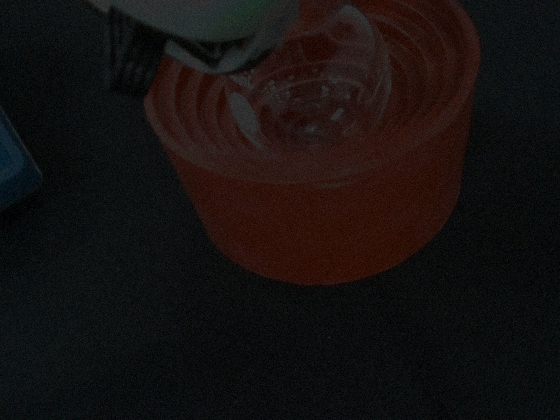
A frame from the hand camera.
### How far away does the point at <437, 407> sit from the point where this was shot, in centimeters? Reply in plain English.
About 13.7 centimetres.

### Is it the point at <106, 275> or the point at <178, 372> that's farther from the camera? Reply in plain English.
The point at <106, 275> lies farther out.

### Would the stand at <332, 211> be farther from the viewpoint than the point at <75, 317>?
no

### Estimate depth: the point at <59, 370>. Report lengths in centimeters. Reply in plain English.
The point at <59, 370> sits about 16.1 centimetres away.

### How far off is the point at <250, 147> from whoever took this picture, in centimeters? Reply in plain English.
That's 15.7 centimetres.

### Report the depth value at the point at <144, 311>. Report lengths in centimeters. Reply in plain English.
The camera is 16.8 centimetres from the point at <144, 311>.

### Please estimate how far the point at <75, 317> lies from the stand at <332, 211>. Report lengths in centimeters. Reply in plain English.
About 9.3 centimetres apart.

